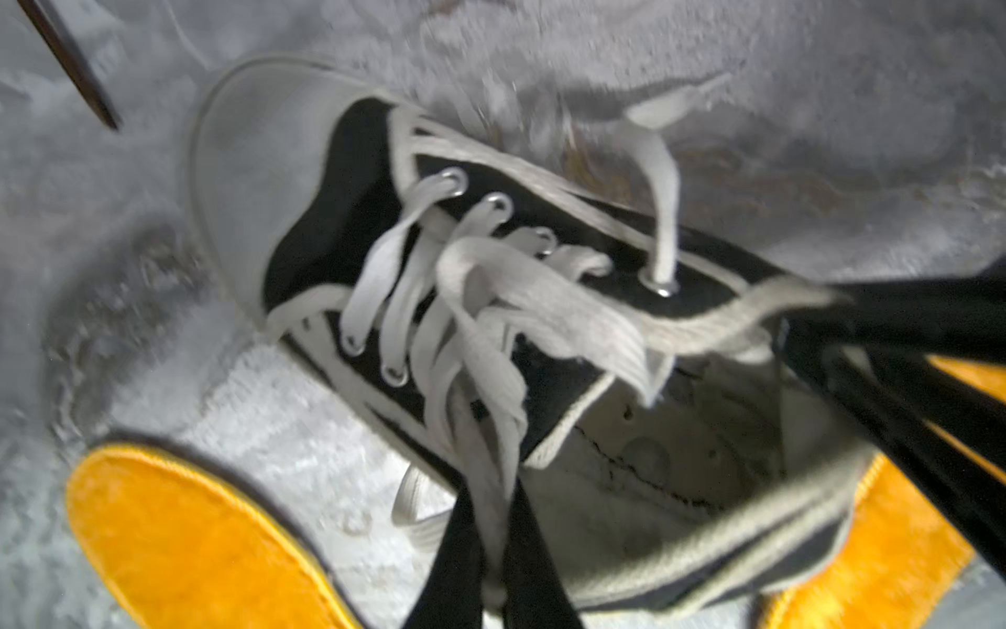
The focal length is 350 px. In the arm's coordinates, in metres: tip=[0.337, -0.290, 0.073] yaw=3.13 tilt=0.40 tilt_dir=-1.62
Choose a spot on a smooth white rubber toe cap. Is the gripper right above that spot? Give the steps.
Smooth white rubber toe cap: pixel (244, 180)
Spot straight below the gripper: (495, 496)
Gap right in the picture ≈ -0.098 m
Gap up in the picture ≈ 0.091 m
Picture right, in the arm's axes = (cos(yaw), sin(yaw)) = (cos(3.13), sin(3.13)) = (-1.000, 0.012)
Picture up, in the arm's axes = (-sin(yaw), cos(yaw)) = (-0.012, -1.000)
Move = gap right × picture right + gap up × picture up = -0.098 × (-1.000, 0.012) + 0.091 × (-0.012, -1.000) = (0.097, -0.092) m
Target = tip + move = (0.337, -0.290) + (0.097, -0.092) = (0.434, -0.382) m
Distance to move = √(0.097² + (-0.092)²) = 0.134 m
Lined up (within 0.02 m)? 0.134 ≥ 0.02, so no
